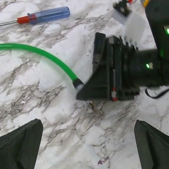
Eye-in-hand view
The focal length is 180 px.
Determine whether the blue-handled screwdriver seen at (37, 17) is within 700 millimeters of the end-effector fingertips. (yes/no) Yes
